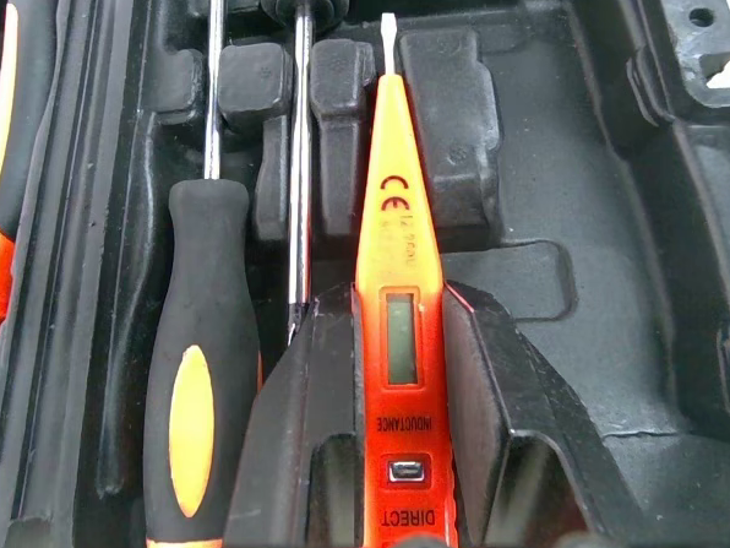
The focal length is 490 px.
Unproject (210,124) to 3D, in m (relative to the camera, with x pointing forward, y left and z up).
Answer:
(0.113, 0.036, 0.035)

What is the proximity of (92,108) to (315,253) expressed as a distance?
59 mm

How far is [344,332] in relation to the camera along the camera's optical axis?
0.079 metres

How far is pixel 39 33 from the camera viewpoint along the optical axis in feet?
0.378

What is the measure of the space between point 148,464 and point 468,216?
3.06 inches

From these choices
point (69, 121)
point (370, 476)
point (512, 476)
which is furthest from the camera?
point (69, 121)

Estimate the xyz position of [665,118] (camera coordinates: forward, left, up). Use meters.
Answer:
(0.101, -0.063, 0.033)

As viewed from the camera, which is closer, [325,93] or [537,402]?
[537,402]

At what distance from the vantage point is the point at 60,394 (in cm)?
9.0

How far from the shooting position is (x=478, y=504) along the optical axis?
6.6cm

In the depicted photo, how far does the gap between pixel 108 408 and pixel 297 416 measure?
0.050 m

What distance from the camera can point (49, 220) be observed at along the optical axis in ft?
0.325

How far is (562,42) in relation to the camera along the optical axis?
128 millimetres

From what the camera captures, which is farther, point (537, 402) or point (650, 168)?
point (650, 168)

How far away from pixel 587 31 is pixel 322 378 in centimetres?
11.5

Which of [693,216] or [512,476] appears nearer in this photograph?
[512,476]

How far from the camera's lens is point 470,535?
0.071 m

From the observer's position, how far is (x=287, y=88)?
0.361 feet

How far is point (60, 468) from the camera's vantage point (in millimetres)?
86

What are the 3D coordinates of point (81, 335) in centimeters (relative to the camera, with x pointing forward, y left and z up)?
(9.2, 5.4, -1.2)

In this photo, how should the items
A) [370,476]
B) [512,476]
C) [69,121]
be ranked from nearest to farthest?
[512,476]
[370,476]
[69,121]

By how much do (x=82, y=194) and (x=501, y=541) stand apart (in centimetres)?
10.0

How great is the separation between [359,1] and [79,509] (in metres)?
0.131
